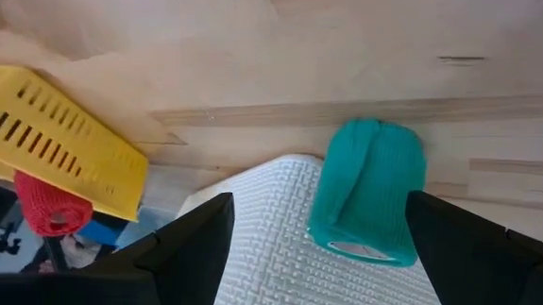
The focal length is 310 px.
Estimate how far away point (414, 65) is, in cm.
10.3
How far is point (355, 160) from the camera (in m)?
0.13
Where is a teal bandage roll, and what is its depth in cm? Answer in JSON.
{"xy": [374, 164], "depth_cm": 12.9}
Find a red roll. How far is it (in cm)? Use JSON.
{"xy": [58, 211], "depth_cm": 21.5}
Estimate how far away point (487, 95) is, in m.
0.10
